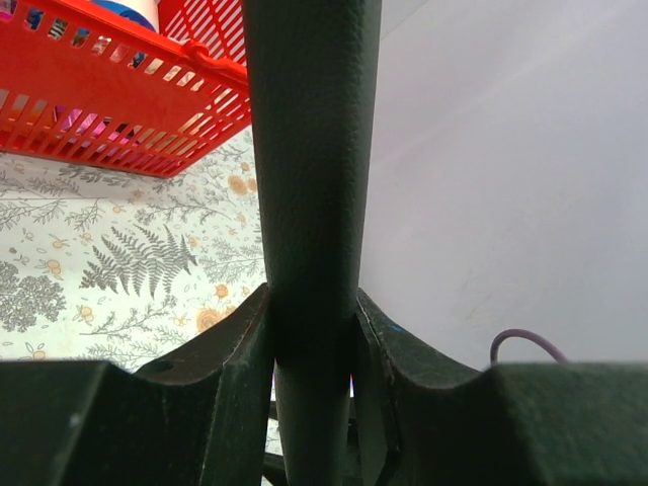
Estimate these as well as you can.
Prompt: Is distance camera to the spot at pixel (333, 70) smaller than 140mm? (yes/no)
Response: yes

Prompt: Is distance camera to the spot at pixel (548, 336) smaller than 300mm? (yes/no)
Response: no

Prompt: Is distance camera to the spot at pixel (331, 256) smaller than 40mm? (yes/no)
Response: no

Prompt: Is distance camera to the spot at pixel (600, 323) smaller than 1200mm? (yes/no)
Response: yes

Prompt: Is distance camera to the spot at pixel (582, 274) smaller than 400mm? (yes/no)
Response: no

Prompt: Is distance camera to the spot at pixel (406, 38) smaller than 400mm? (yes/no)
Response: no

